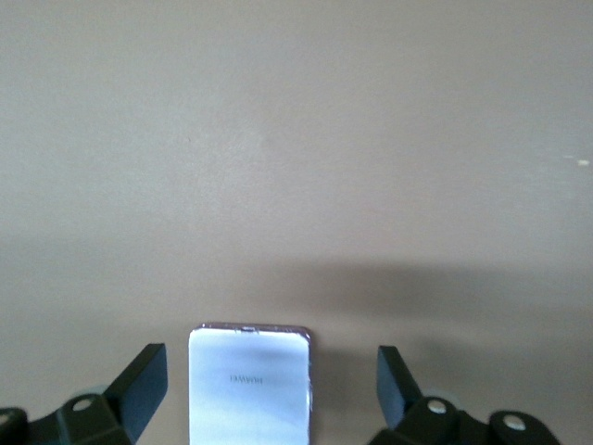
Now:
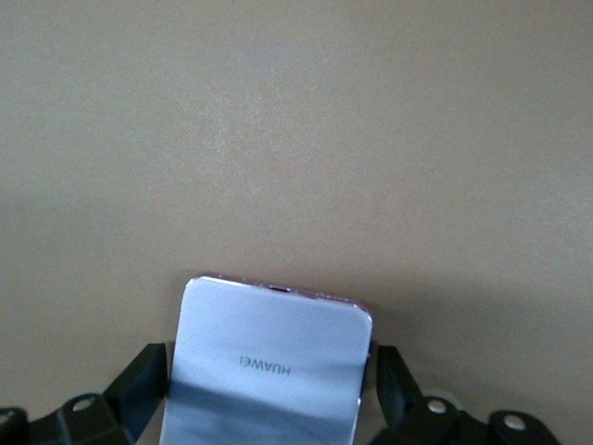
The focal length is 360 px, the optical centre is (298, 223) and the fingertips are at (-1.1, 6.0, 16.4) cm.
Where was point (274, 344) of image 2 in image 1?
[250, 365]
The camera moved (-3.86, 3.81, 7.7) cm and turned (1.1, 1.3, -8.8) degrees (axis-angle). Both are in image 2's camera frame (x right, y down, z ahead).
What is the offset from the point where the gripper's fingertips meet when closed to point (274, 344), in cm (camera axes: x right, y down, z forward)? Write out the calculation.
Same point in image 1: (250, 365)
Lens distortion: small
Corrected for the turn = (250, 365) rotated by (-1.1, -1.3, 8.8) degrees = (219, 364)
Parallax in x = 219 − 274 = -55 px
Pixels from centre = 219 − 298 = -79 px
Depth = (focal length × move right − pixels from centre × move ahead) ÷ parallax = (360 × (-3.86) − (-79) × 7.7) ÷ (-55) = (-1389.6 − (-608.3)) ÷ (-55) = -781.3 ÷ (-55) = 14.2 cm
Right of the camera = (x − centre x) × depth ÷ focal length = (274 − 298) × 14.2 ÷ 360 = -0.9 cm
Down from the camera = (y − centre y) × depth ÷ focal length = (344 − 223) × 14.2 ÷ 360 = 4.8 cm
From the fingertips = (right, down, depth) − fingertips = (-0.9, 4.8, 14.2) − (-1.1, 6.0, 16.4) = (0.2, -1.2, -2.2) cm
Would closing now pinch that exact spot? maybe
